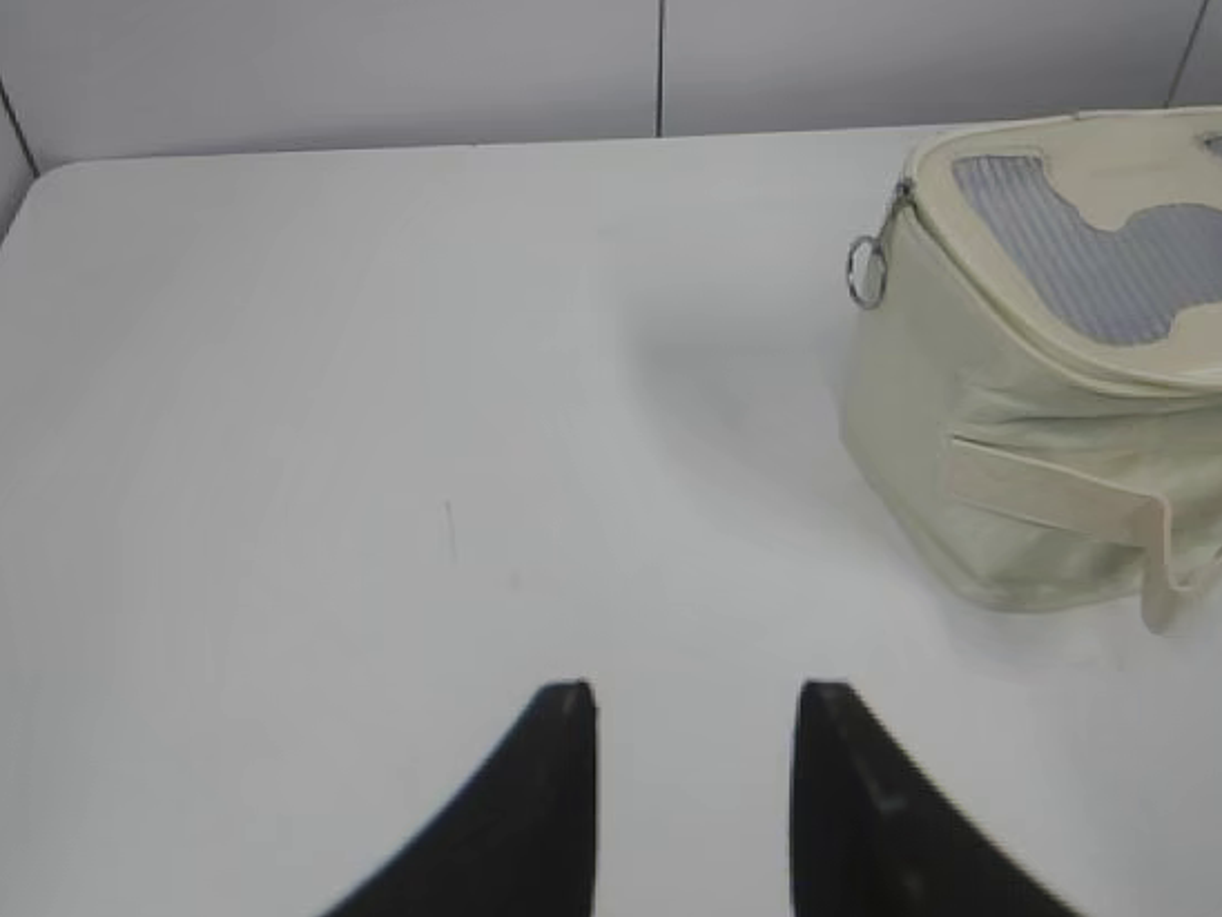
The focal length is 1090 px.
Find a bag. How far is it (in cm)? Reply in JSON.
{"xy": [1071, 436], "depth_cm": 37.2}
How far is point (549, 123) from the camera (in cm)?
70.0
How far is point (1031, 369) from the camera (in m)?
0.352
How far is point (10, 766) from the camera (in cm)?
38.4
